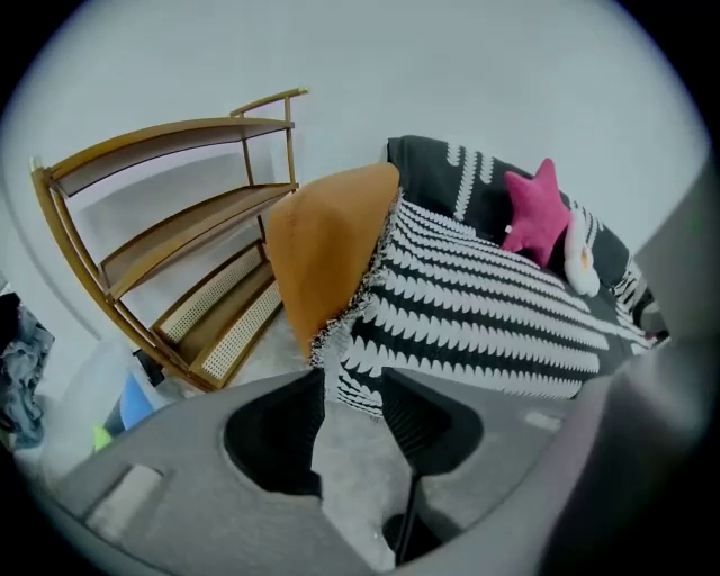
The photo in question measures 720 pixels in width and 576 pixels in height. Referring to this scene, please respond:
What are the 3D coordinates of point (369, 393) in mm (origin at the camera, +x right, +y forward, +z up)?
(12, 203, -141)

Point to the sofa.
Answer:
(330, 243)

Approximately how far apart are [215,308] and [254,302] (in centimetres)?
22.2

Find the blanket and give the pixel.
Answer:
[483, 303]

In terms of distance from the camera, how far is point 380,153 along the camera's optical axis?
1.759 feet

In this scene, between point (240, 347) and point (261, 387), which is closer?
point (261, 387)

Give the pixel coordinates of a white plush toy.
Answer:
[582, 253]

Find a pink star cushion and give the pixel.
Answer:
[536, 207]

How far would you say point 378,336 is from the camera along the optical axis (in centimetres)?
22.5

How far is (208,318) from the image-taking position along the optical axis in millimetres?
623

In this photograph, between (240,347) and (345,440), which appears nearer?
(345,440)

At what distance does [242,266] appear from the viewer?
0.824 m

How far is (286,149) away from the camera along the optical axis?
58.2 centimetres

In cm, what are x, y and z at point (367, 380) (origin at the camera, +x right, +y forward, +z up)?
(0.9, 20.6, -12.3)

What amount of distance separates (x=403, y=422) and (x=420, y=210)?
58.7 cm

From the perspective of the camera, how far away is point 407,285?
290mm

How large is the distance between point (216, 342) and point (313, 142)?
897 millimetres

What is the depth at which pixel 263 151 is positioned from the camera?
591 millimetres

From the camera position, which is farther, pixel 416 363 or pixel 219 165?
pixel 219 165

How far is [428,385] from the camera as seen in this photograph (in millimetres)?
68

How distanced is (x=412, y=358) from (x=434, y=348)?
39 millimetres

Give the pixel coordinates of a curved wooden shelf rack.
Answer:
(169,243)
